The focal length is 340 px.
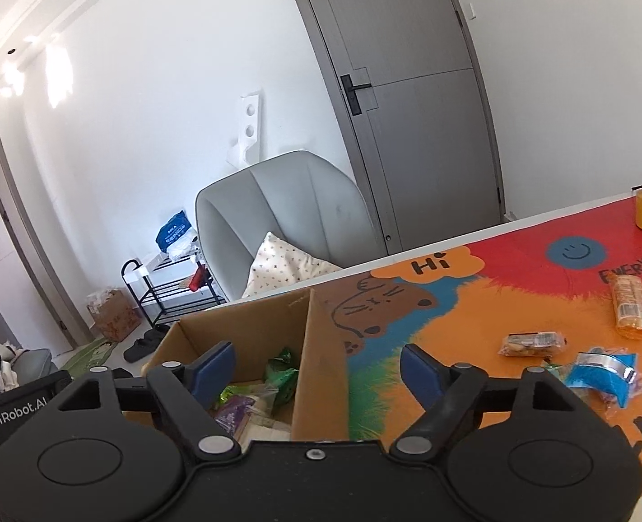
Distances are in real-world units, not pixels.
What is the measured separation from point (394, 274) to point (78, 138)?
238.4 centimetres

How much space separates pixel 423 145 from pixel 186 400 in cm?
193.4

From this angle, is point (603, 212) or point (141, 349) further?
point (141, 349)

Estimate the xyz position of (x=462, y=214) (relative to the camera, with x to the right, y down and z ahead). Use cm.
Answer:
(86.7, -28.7, 193.7)

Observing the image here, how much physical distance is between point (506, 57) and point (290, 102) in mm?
1160

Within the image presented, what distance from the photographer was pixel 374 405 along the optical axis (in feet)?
0.939

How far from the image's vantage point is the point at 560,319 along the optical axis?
0.940 ft

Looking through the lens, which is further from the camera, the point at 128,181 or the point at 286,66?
the point at 128,181

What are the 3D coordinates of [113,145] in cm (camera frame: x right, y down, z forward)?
(-136.2, -76.6, 182.0)

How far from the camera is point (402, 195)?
190.7 centimetres

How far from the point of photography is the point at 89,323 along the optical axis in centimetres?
231.9

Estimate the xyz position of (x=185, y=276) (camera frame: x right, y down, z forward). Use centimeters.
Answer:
(-90.3, 10.2, 213.1)

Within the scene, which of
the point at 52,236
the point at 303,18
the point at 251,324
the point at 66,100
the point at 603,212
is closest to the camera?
the point at 251,324

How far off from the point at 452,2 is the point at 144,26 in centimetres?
181.5

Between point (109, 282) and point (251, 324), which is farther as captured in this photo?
point (109, 282)

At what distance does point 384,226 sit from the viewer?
78.54 inches

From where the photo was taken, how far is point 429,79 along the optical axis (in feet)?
5.258

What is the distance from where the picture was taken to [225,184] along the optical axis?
0.897m

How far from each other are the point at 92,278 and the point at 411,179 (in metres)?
2.490

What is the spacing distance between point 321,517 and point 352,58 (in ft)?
6.284

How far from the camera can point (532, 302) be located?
1.069ft

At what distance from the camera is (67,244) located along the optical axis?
2.145 metres

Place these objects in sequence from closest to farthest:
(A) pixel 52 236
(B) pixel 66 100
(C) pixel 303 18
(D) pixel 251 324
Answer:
(D) pixel 251 324 → (C) pixel 303 18 → (B) pixel 66 100 → (A) pixel 52 236
